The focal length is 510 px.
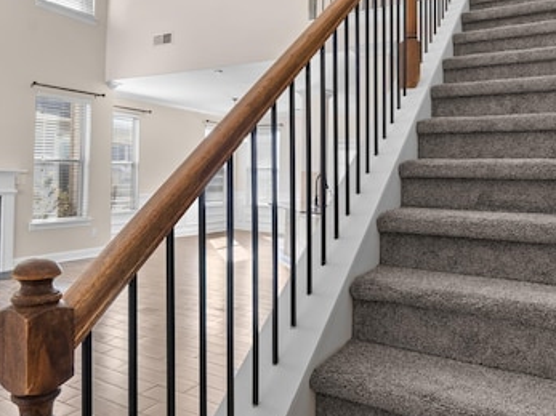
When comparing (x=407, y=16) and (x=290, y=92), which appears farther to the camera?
(x=407, y=16)

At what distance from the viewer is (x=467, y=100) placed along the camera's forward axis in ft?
7.37

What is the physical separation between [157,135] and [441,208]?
712 centimetres

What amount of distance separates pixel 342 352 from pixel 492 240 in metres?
0.59

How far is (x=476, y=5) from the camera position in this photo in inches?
121

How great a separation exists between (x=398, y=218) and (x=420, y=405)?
66cm

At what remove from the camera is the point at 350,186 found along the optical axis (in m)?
1.83

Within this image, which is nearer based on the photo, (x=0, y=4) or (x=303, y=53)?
(x=303, y=53)

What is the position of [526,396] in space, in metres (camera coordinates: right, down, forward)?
(0.58, 0.44, 1.22)

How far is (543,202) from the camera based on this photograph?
173cm

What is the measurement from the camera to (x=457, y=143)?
2062mm

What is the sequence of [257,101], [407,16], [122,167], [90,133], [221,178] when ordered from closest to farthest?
[257,101] → [407,16] → [90,133] → [122,167] → [221,178]

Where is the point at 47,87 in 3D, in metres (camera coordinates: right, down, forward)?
(-2.80, -1.47, 6.03)

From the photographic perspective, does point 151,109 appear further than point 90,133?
Yes

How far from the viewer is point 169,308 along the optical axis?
3.34 feet

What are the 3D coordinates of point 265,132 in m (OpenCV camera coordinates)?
(-0.24, -1.44, 9.43)

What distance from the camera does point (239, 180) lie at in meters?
10.3

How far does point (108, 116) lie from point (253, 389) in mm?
6279

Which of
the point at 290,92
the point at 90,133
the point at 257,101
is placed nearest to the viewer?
the point at 257,101

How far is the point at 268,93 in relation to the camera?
120cm

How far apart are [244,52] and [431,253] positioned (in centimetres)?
437

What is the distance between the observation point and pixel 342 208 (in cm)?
178

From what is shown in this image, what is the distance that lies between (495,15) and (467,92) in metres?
0.91
